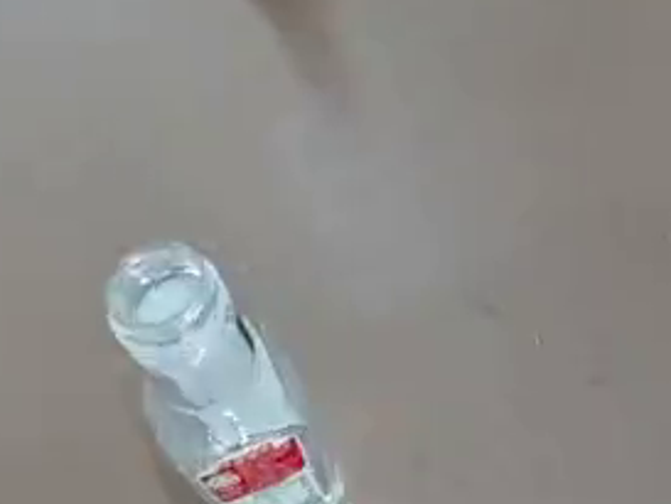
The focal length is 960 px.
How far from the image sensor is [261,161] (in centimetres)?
62.2

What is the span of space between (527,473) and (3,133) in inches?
17.31

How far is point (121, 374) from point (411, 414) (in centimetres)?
17.0

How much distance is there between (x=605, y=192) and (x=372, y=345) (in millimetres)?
165

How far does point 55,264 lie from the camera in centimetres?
60.3

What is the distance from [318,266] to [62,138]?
8.83 inches

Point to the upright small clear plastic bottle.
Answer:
(222, 399)

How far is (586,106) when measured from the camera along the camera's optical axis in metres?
0.597

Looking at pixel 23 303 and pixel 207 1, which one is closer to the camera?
pixel 23 303

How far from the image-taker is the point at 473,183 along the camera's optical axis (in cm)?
57.8

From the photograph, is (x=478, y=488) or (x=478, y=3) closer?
(x=478, y=488)

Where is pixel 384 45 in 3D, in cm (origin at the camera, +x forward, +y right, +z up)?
(66.4, 3.4, 14.1)

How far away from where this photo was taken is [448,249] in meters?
0.553

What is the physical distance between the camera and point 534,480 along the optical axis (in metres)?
0.462

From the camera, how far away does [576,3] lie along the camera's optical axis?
0.653m

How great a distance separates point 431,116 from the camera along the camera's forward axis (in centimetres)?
61.7

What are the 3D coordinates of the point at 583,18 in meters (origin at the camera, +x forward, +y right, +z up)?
(0.644, 0.166, 0.155)

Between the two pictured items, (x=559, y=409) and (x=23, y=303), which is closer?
(x=559, y=409)
